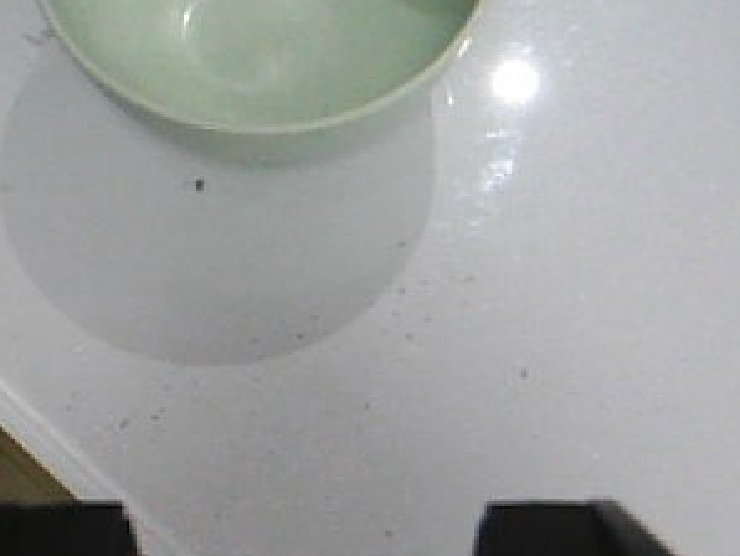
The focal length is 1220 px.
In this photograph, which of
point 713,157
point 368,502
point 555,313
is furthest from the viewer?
point 713,157

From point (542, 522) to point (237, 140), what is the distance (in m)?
0.236

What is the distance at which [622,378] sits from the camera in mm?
364

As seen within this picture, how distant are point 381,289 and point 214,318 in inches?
2.00

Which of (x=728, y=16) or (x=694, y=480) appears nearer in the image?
(x=694, y=480)

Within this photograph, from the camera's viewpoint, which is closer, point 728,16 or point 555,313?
point 555,313

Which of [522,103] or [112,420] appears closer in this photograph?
[112,420]

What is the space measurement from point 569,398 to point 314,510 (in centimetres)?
8.1

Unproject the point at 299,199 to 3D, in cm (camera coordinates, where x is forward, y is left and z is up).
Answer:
(37.9, 2.2, 2.4)

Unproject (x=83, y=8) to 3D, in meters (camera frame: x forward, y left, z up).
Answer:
(0.357, 0.085, 0.080)

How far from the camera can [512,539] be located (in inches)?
4.07

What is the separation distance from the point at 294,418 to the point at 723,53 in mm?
187

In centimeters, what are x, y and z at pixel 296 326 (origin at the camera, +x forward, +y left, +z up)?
(36.3, 2.2, -1.4)

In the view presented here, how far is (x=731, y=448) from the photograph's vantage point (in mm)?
359

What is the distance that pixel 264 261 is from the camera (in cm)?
37.0

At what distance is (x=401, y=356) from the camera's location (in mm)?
362

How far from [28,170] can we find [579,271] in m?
0.173

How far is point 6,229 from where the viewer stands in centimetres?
36.8

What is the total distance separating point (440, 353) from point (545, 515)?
256mm

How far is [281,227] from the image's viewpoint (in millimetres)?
374

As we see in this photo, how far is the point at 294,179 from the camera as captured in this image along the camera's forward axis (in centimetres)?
38.1

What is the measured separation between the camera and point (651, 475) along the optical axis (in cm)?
35.4

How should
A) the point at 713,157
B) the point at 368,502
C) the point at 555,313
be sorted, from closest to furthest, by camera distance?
the point at 368,502, the point at 555,313, the point at 713,157
